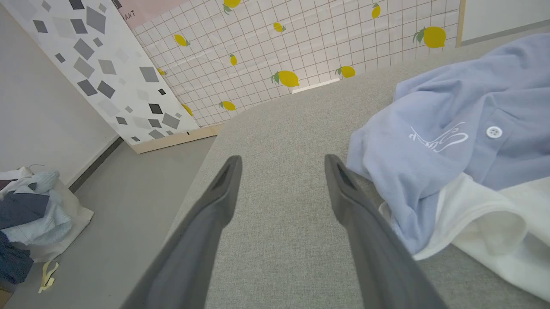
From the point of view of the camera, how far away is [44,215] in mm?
809

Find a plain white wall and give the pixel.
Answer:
(33, 106)

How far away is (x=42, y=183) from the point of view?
852 mm

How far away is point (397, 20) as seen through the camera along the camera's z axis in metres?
0.75

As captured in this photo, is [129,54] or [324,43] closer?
[324,43]

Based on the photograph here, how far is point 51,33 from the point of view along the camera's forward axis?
870 mm

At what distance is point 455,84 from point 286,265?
270 millimetres

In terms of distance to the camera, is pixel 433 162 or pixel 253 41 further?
pixel 253 41

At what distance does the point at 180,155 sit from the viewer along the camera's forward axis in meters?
1.20

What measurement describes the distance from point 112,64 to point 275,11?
800 mm

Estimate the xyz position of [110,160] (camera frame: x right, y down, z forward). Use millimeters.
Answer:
(-1193, 46, 1502)

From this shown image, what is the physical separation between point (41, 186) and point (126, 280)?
57.5cm

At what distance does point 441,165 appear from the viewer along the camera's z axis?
167mm

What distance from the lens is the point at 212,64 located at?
3.026 feet

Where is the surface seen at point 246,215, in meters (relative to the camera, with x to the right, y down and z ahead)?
(-0.036, 0.076, 0.267)

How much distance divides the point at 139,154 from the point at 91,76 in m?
0.55

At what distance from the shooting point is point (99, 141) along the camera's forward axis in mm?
1516
